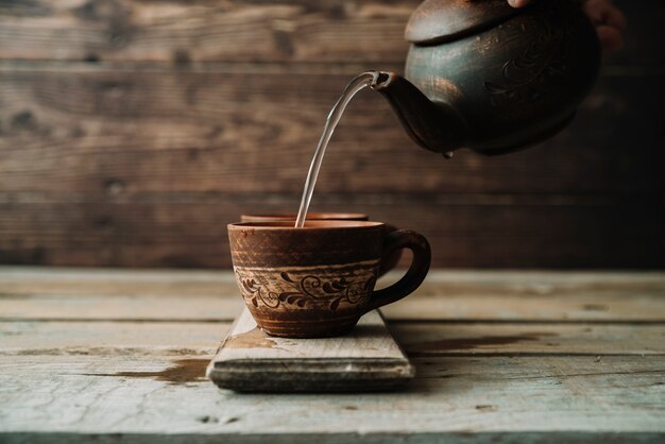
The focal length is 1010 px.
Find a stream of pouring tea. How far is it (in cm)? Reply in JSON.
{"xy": [326, 139], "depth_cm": 61.7}
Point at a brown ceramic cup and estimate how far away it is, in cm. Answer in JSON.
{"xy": [320, 272], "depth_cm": 53.5}
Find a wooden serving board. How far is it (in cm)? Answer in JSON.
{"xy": [310, 361], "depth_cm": 51.2}
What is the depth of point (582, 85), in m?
0.618
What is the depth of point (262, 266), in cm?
53.9
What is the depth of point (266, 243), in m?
0.535
